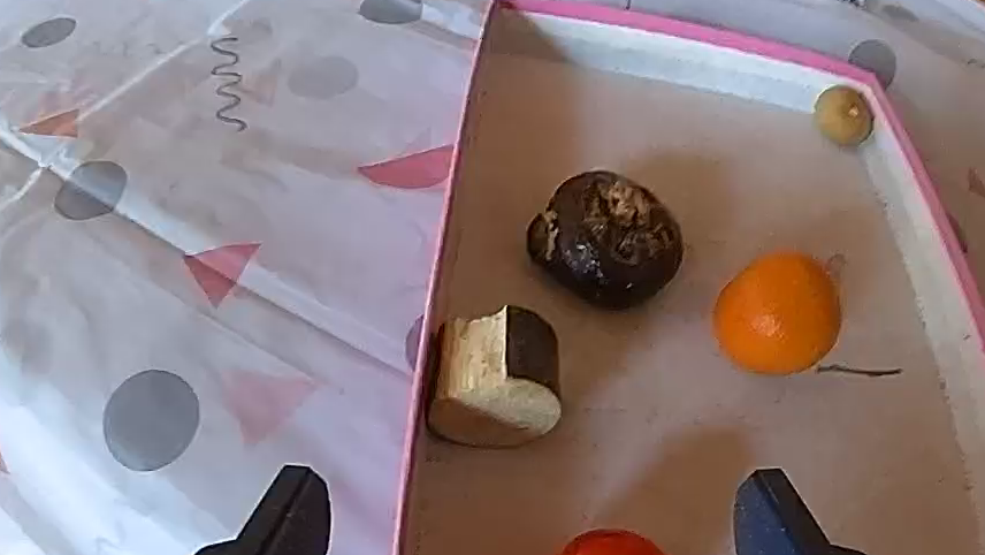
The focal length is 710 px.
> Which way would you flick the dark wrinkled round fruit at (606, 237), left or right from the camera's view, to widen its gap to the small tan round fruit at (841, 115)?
left
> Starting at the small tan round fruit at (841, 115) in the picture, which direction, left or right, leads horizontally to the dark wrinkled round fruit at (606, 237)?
left
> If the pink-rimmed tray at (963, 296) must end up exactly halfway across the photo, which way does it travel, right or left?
left
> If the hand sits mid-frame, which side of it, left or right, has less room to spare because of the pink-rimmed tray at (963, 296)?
right
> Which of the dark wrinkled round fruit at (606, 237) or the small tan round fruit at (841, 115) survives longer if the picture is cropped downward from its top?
the dark wrinkled round fruit
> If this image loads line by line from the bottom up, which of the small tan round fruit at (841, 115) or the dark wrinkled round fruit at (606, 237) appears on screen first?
the dark wrinkled round fruit
